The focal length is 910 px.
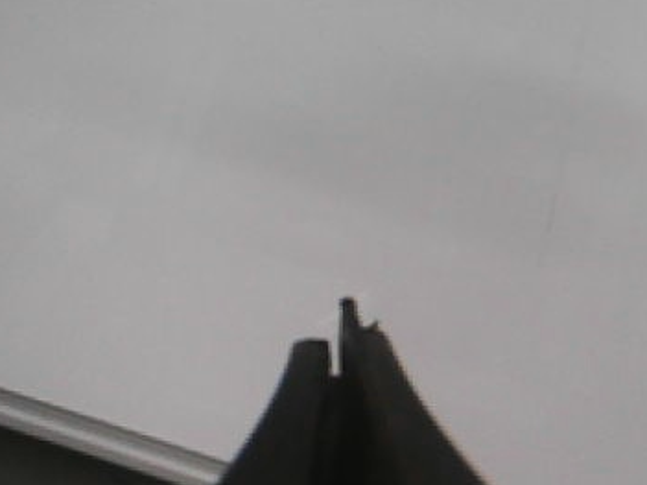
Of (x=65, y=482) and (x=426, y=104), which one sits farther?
(x=65, y=482)

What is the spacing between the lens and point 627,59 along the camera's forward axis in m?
0.302

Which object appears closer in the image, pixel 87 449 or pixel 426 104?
pixel 426 104

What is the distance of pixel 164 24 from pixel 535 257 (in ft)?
0.536

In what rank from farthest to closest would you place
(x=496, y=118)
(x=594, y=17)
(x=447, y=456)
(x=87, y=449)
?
(x=87, y=449) → (x=496, y=118) → (x=594, y=17) → (x=447, y=456)

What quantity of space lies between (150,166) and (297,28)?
0.085 metres

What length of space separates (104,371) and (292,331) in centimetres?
9.2

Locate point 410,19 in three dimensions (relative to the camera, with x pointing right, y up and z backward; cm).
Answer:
(3.1, 7.8, -31.3)

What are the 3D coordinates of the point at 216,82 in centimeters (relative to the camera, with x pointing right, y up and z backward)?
(-4.1, 6.1, -34.1)

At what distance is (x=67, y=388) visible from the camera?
41.6 centimetres

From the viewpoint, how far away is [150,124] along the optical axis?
1.163 feet

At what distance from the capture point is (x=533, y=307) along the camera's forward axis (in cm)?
34.5

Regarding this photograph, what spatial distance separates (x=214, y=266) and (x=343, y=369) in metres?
0.272

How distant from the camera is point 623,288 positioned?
0.334 metres

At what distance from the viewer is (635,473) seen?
14.26 inches

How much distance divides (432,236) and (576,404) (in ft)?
0.281

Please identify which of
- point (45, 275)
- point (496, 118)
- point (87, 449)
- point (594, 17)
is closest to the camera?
point (594, 17)

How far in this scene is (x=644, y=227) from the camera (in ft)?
1.060

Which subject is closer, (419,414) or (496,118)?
(419,414)

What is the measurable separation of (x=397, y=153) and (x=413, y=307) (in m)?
0.062

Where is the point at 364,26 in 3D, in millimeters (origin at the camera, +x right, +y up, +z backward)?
(14, 77, -318)

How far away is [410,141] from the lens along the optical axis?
1.086 ft

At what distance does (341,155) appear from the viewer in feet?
1.115
